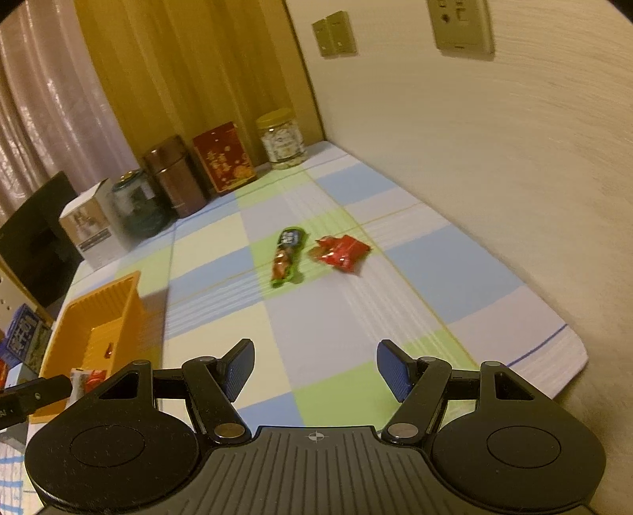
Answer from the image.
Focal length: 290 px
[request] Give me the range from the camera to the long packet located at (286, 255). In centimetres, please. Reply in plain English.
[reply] The estimated depth of the long packet located at (286, 255) from the camera is 41.6 centimeters.
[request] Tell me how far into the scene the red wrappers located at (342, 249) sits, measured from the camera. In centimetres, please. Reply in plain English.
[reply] In camera coordinates, the red wrappers located at (342, 249) has a depth of 38.3 centimeters.
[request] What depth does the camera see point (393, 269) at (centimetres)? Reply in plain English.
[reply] The range from the camera to point (393, 269) is 37.1 centimeters.
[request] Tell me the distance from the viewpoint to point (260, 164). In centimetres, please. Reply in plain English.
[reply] Point (260, 164) appears at a camera distance of 76.8 centimeters.
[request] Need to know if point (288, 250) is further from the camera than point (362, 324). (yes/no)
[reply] yes
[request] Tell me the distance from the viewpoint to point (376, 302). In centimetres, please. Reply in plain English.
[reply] The depth of point (376, 302) is 34.2 centimeters.
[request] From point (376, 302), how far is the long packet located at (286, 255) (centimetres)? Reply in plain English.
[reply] Straight-line distance, point (376, 302) to the long packet located at (286, 255): 14.6 centimeters.
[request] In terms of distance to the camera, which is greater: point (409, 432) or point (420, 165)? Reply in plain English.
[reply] Checking point (409, 432) against point (420, 165), the farther from the camera turns out to be point (420, 165).
